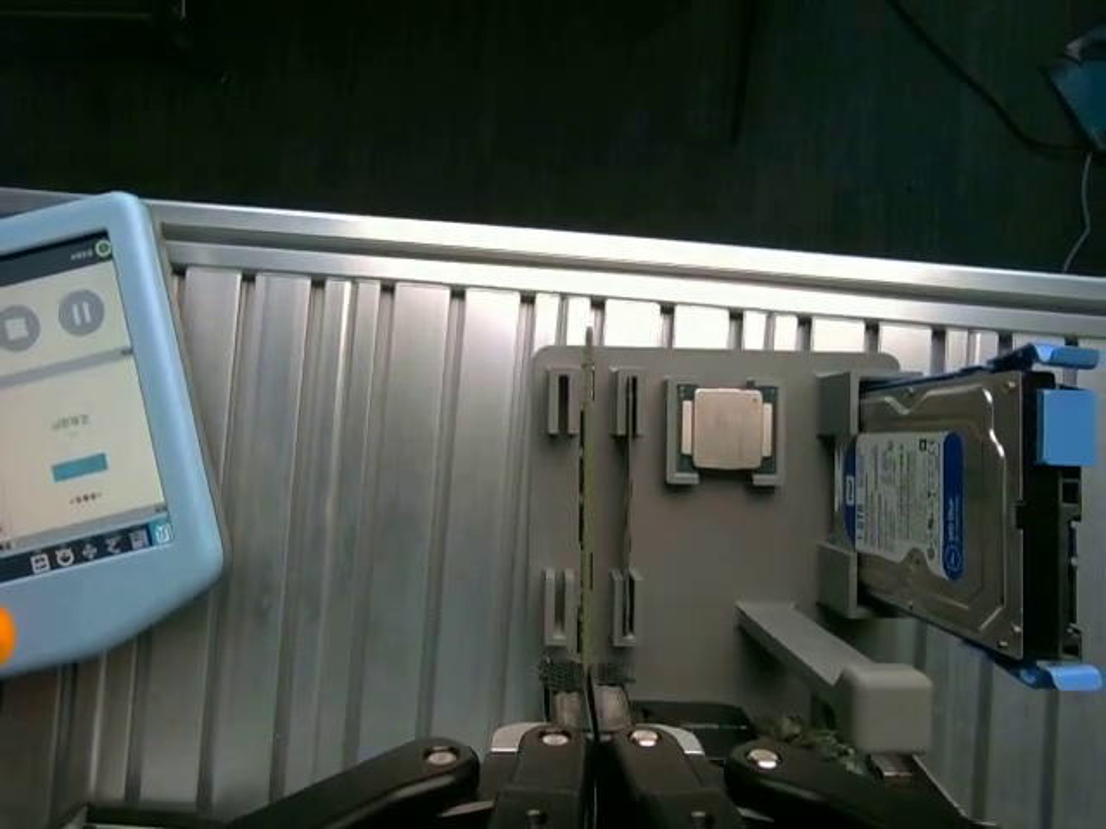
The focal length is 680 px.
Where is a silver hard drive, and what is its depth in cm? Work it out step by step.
Position in the image: (927, 512)
Opposite edges: (957, 377), (957, 634)
Size in pixels = 634 - 377 = 257 px
Physical size: about 10.2 cm
Distance = focal length * physical size / size in pixels = 680 * 10.2 / 257 = 27.0 cm
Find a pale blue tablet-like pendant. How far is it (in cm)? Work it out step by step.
Position in the image: (87, 432)
Opposite edges: (112, 194), (112, 646)
Size in pixels = 646 - 194 = 452 px
Physical size: about 22.7 cm
Distance = focal length * physical size / size in pixels = 680 * 22.7 / 452 = 34.2 cm
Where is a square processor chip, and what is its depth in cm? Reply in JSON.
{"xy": [726, 429], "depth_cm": 36.6}
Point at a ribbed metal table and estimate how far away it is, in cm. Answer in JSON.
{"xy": [346, 517], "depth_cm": 38.0}
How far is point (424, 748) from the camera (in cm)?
9.9
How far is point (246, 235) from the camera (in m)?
0.39
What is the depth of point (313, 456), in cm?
38.1
